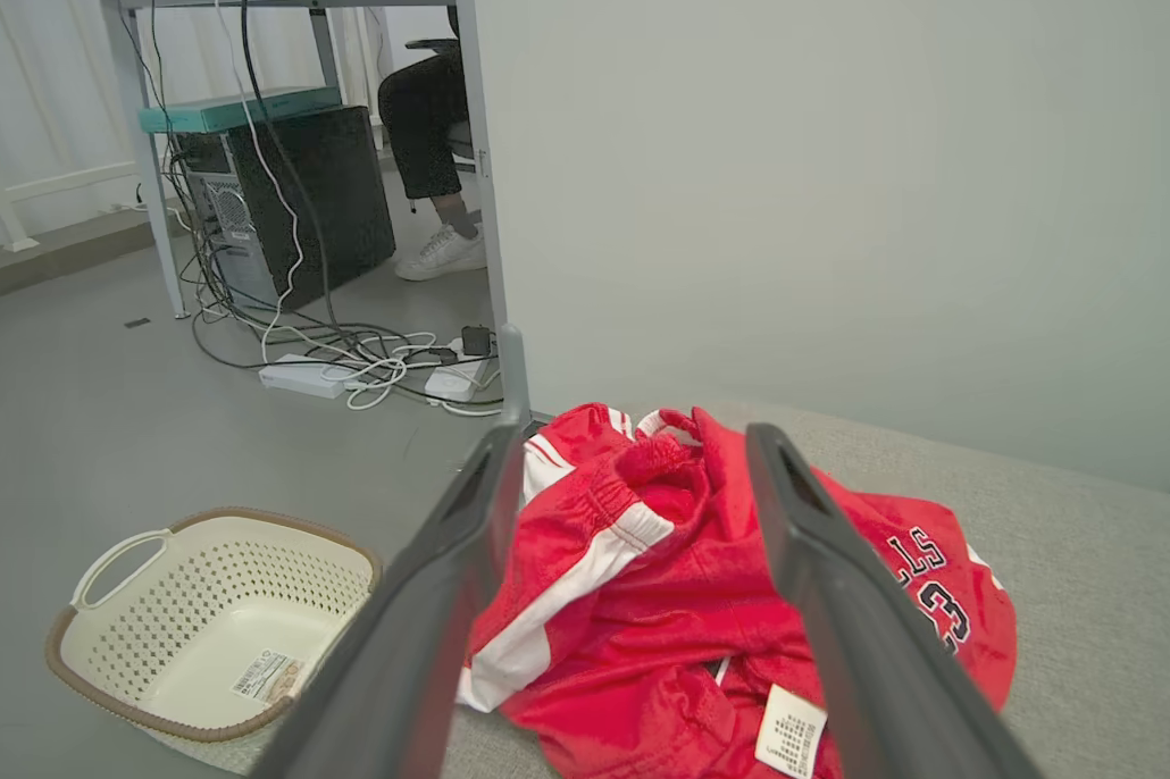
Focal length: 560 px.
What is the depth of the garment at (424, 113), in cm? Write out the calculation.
True span ≈ 37.0 cm
Edges: (418, 63), (434, 196)
Span in pixels = √((434 - 418)² + (196 - 63)²) = 134 px
Distance from the camera = focal length · true span / span in pixels = 560 · 37.0 / 134 = 154.6 cm
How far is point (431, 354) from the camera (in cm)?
132.7
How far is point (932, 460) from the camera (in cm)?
44.8
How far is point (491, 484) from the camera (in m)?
0.09
